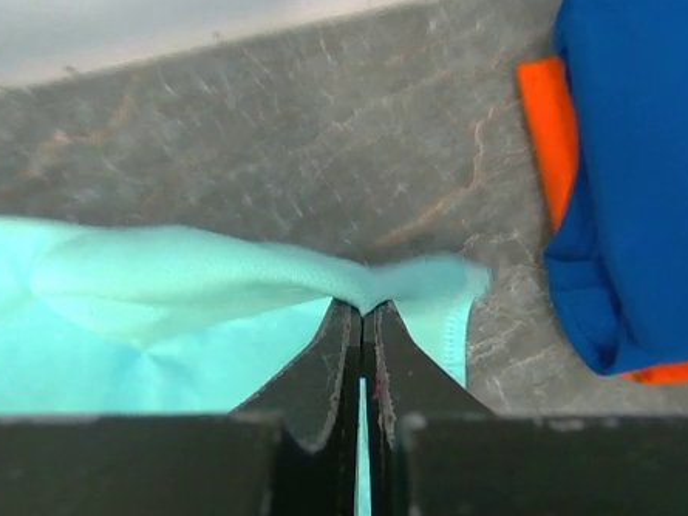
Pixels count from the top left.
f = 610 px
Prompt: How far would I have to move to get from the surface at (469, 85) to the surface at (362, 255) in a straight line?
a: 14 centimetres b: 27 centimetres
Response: a

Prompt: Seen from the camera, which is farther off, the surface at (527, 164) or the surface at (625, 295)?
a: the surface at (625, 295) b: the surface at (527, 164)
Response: b

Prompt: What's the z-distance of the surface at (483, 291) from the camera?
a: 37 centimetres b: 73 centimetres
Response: a

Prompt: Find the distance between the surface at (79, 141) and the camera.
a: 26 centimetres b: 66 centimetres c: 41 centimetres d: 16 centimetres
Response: c

